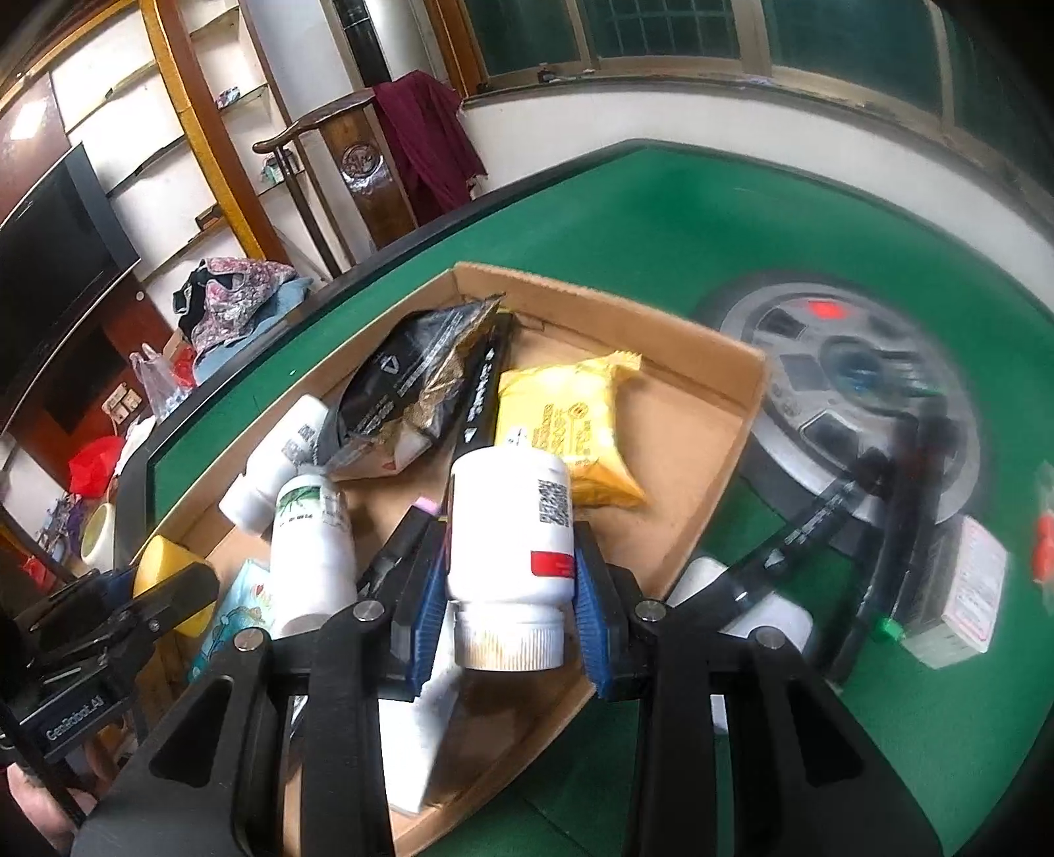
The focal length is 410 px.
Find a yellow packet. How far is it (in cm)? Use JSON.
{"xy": [566, 421], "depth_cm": 14.9}
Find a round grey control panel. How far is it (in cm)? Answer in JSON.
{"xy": [850, 370], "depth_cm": 16.4}
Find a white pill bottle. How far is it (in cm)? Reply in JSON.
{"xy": [509, 527], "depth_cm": 9.7}
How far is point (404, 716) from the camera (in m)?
0.095
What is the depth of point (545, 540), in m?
0.097
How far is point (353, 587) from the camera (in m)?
0.120
